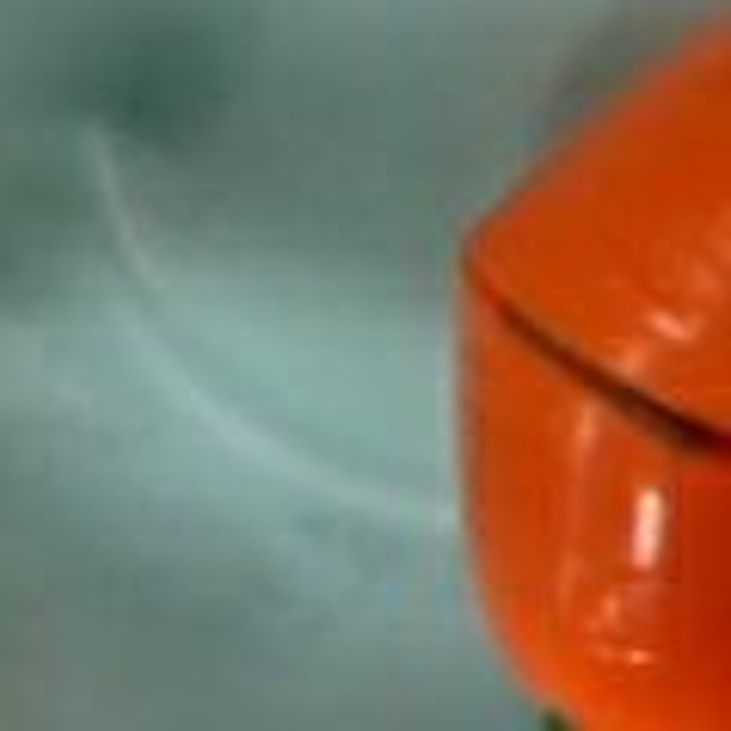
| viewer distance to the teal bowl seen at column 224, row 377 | 9.5 centimeters |
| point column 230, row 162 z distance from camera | 8.8 centimeters |
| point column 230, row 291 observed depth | 9.2 centimeters |
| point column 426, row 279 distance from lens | 8.7 centimeters |
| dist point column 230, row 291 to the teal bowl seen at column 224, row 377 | 0.9 centimeters |
